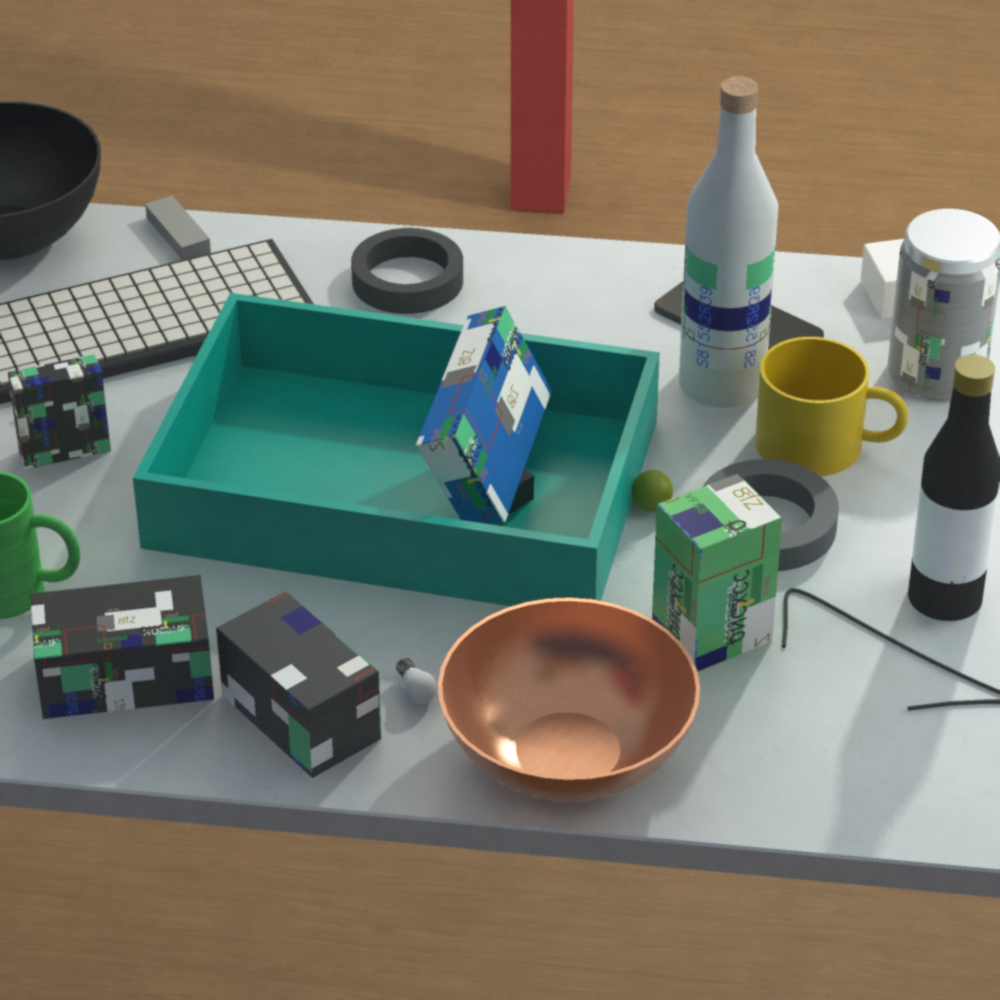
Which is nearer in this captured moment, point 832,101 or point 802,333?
point 802,333

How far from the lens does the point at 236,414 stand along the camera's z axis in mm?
2465

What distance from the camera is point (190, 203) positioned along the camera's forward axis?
389.3 cm

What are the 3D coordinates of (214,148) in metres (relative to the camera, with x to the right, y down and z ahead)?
(-0.400, -0.493, 3.998)

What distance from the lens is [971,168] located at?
395.4cm

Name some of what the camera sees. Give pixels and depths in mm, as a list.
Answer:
- keyboard (139,312): 2556 mm
- bulb (416,682): 2178 mm

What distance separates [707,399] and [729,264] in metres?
0.145

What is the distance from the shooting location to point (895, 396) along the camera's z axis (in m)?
2.378

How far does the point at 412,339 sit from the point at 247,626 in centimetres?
39.6

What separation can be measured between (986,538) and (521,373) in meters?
0.416

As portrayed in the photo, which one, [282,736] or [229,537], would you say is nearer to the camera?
[282,736]

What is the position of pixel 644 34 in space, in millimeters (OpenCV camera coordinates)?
(214, -690, 4232)

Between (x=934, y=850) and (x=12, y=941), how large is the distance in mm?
1155

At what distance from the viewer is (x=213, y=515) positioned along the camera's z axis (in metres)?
2.292

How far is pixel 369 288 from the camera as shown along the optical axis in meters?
2.579

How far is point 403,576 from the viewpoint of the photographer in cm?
228.5

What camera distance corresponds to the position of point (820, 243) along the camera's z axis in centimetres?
381.6
